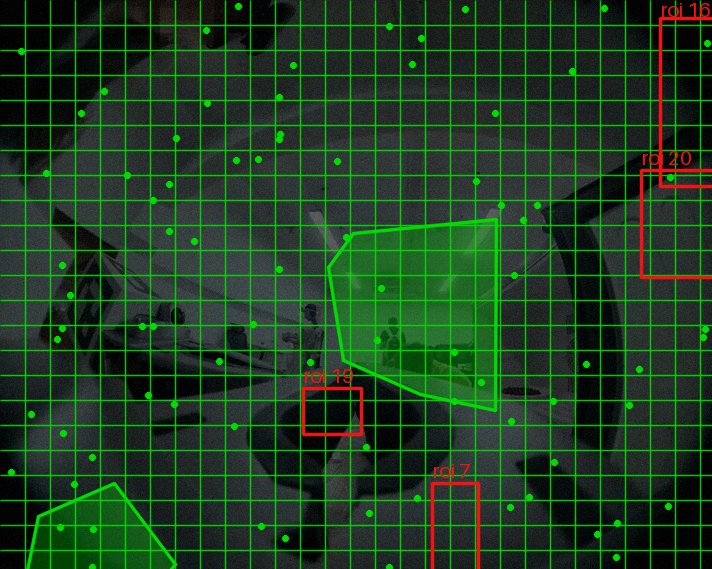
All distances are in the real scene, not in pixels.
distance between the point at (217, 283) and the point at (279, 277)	1.51 m
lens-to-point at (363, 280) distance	5.46 m
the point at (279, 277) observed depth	3.65 m
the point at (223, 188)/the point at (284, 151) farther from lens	the point at (223, 188)
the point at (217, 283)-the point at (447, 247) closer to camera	the point at (217, 283)
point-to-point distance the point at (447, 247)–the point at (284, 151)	3.97 m
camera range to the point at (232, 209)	2.38 m
